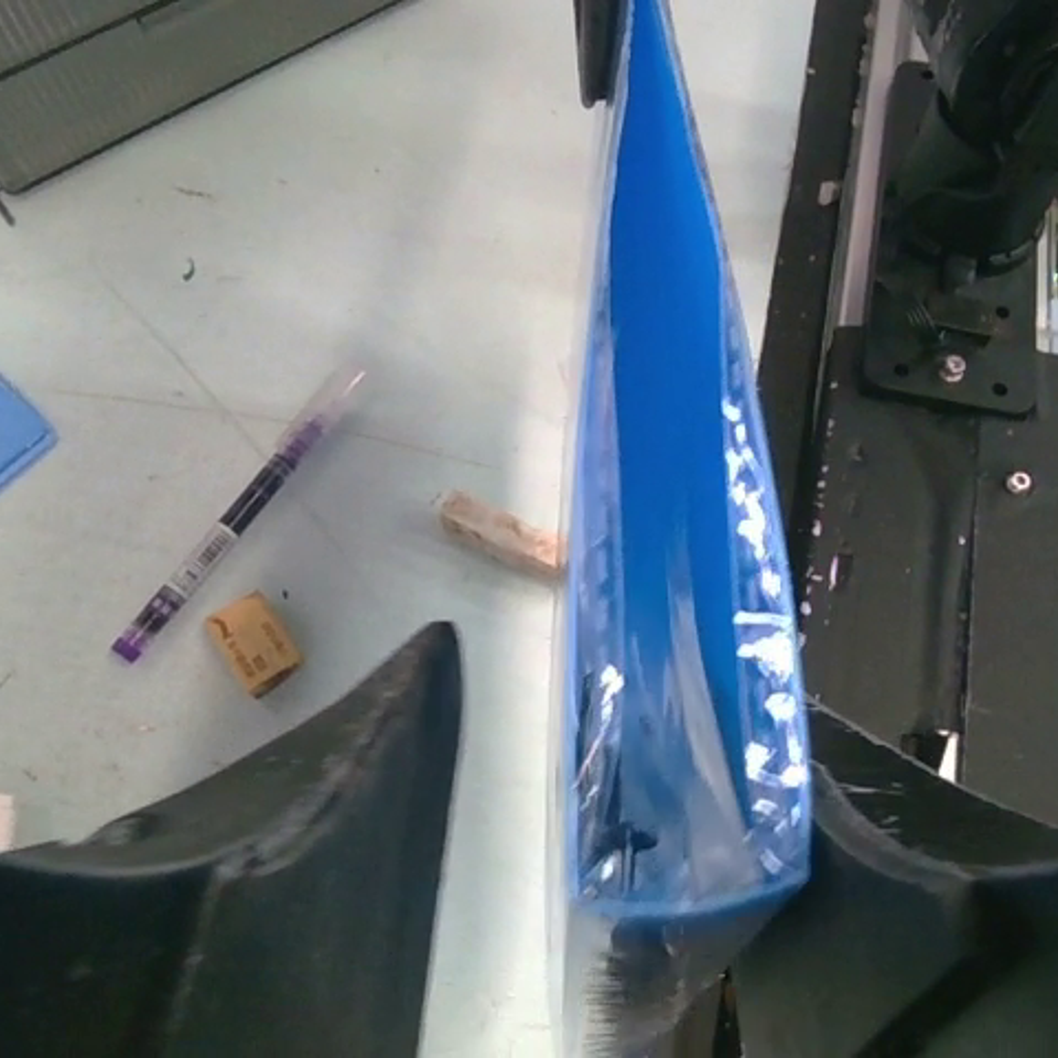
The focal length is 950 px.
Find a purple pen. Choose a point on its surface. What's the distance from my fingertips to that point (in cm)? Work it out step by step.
Where the fingertips would meet: at (572, 646), depth ≈ 14.9 cm
Purple pen: at (320, 413), depth ≈ 37.9 cm
Ahead = object depth - fingertip depth = 37.9 - 14.9 = 23.0 cm
Right of the fingertips ≈ -10.3 cm
Down from the fingertips ≈ -6.6 cm
Straight-line distance = √(ahead² + right² + down²) = √(23.0² + (-10.3)² + (-6.6)²) = 26.1 cm
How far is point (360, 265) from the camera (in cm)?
41.7
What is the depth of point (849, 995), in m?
0.066
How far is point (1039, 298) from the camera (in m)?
0.407
